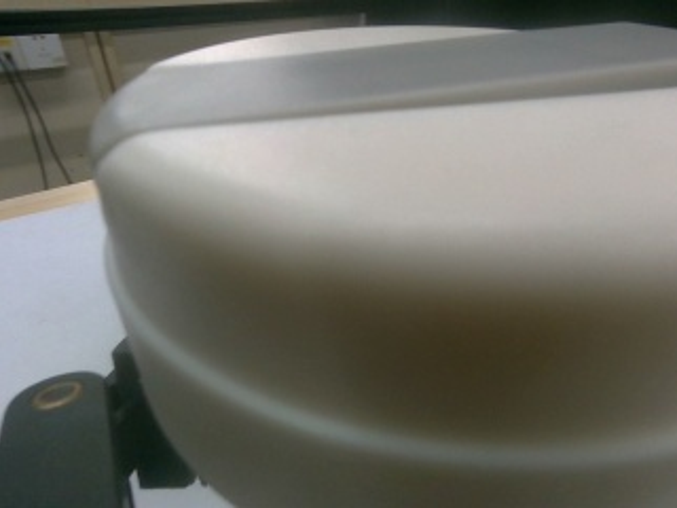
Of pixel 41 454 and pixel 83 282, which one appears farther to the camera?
pixel 83 282

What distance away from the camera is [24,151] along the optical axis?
4.121 feet

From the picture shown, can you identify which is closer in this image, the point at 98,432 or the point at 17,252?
the point at 98,432

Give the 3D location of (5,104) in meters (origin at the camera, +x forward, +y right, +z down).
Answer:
(1.192, -0.811, -0.365)

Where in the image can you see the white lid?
(460, 263)

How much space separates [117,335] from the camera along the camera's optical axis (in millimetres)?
238

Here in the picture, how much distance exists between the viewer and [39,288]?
0.895 ft

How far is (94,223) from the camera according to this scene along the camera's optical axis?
0.34 metres

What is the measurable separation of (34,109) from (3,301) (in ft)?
3.94

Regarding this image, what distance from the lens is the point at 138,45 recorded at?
1320 mm

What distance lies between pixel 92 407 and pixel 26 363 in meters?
0.19

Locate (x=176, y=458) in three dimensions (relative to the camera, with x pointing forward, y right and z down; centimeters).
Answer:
(7.9, -2.7, 3.4)

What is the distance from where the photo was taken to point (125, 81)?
52.46 inches

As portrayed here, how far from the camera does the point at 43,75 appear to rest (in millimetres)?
1215

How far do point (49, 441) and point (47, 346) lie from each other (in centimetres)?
19.9

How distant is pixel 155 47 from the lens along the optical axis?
1349 millimetres

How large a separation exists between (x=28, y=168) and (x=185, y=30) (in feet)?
1.87
